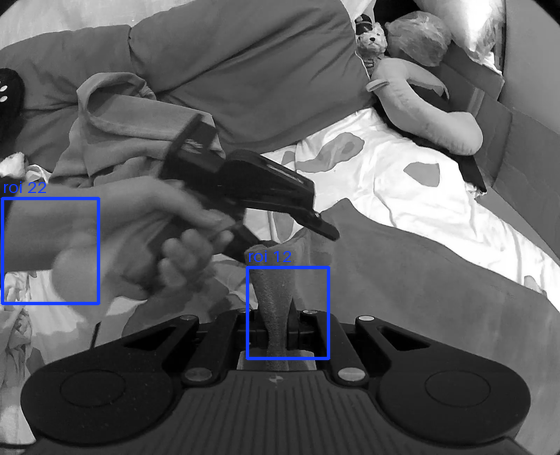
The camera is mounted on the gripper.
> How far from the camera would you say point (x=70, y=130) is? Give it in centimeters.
36.0
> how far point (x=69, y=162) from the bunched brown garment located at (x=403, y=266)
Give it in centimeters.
58.0
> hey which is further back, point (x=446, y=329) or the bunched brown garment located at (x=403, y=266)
bunched brown garment located at (x=403, y=266)
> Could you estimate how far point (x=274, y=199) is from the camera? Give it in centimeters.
24.2
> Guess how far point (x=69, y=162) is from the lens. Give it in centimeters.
35.4
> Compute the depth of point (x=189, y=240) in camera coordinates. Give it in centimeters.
20.0
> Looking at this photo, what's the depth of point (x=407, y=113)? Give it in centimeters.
44.7
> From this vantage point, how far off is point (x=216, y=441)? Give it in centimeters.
3.4
